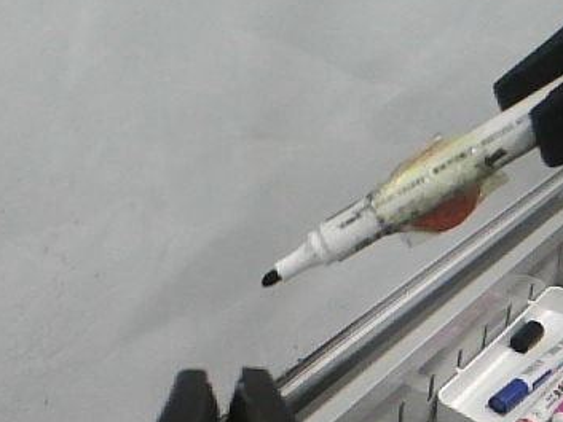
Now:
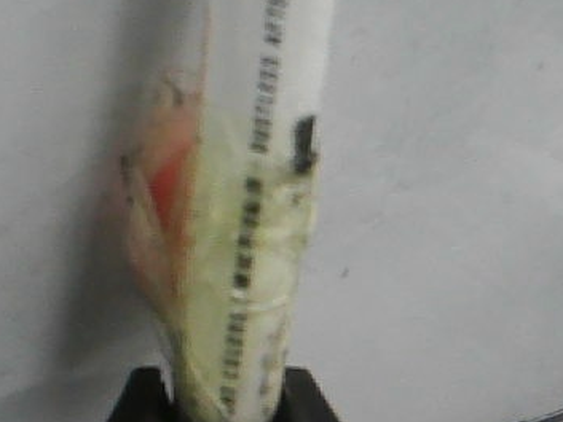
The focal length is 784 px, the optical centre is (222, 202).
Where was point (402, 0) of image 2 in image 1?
[3, 290]
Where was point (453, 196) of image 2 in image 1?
[89, 341]
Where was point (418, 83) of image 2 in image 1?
[34, 312]
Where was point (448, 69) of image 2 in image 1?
[47, 299]
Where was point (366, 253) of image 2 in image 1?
[54, 388]
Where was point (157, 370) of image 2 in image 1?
on the gripper
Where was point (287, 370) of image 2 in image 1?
on the gripper
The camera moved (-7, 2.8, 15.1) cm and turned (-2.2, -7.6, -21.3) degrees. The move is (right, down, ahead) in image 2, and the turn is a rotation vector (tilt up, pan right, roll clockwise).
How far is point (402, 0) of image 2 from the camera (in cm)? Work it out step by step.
Same point in image 1: (3, 290)
Lens distortion: small
Without the rotation = (3, 290) rotated by (2.2, 7.6, 21.3) degrees = (99, 194)
Disparity in x = 99 - 402 = -303 px
Pixels from centre = 99 - 222 = -123 px
Depth = (focal length * move right - pixels from centre * move ahead) / disparity = (784 * (-7) - (-123) * 15.1) / (-303) = (-5488 - (-1857.3)) / (-303) = -3630.7 / (-303) = 12.0 cm
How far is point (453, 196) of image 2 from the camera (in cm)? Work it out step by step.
Same point in image 1: (89, 341)
Lens distortion: small
Without the rotation = (89, 341) rotated by (2.2, 7.6, 21.3) degrees = (157, 271)
Disparity in x = 157 - 453 = -296 px
Pixels from centre = 157 - 222 = -65 px
Depth = (focal length * move right - pixels from centre * move ahead) / disparity = (784 * (-7) - (-65) * 15.1) / (-296) = (-5488 - (-981.5)) / (-296) = -4506.5 / (-296) = 15.2 cm
